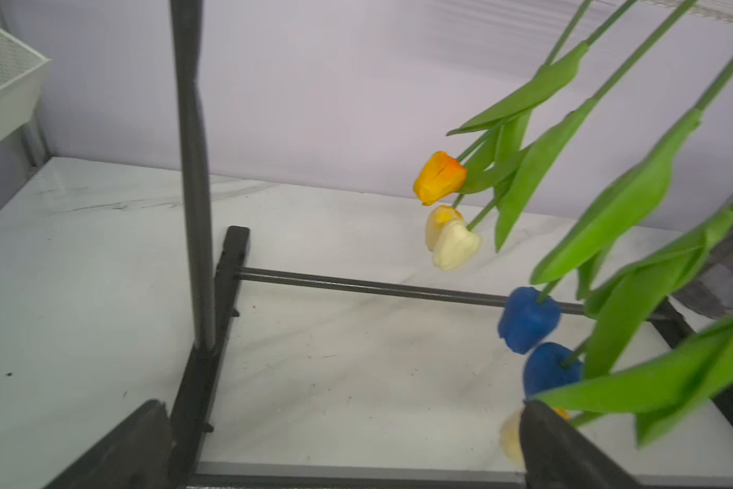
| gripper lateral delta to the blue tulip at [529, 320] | Right: 0.123 metres |
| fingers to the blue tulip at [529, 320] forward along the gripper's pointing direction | 0.123 metres |
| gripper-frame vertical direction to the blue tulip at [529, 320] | Down |
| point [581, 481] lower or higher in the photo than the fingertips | Lower |
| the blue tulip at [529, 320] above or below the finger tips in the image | Above |
